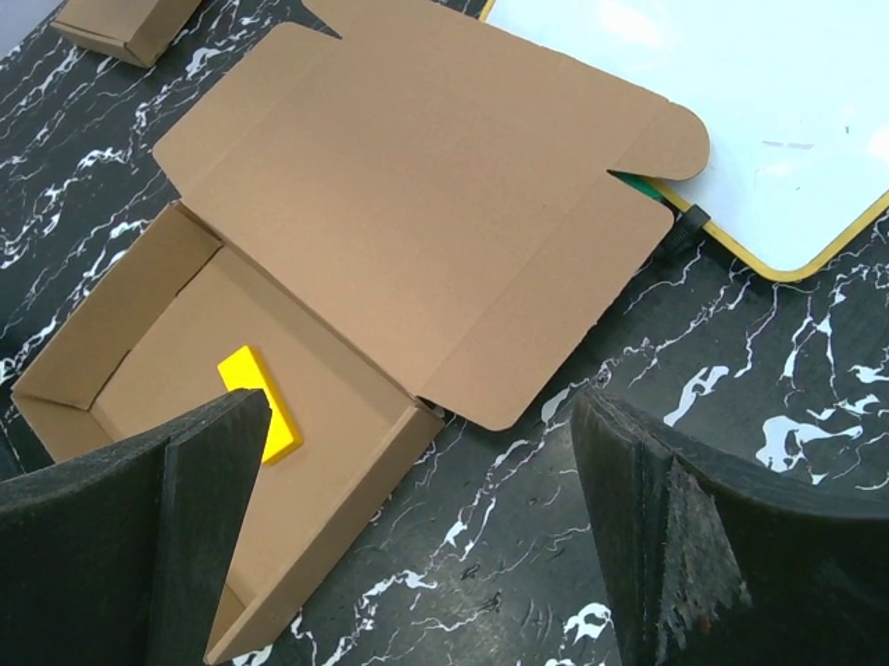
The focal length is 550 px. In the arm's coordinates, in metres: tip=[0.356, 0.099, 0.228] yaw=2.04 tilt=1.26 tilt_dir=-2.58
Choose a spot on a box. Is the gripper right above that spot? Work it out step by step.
Box: at (403, 221)
Where the gripper would land: (519, 483)
Error right in the picture ≈ -0.057 m
Error up in the picture ≈ 0.161 m
Picture right, in the arm's axes = (cos(yaw), sin(yaw)) = (cos(2.04), sin(2.04)) = (-0.452, 0.892)
Picture up, in the arm's axes = (-sin(yaw), cos(yaw)) = (-0.892, -0.452)
Move = error right * picture right + error up * picture up = -0.057 * (-0.452, 0.892) + 0.161 * (-0.892, -0.452) = (-0.118, -0.124) m
Goal = tip + move = (0.356, 0.099) + (-0.118, -0.124) = (0.238, -0.025) m
Length of the move = sqrt((-0.118)^2 + (-0.124)^2) = 0.171 m
Lined up (within 0.02 m)? 0.171 >= 0.02, so no
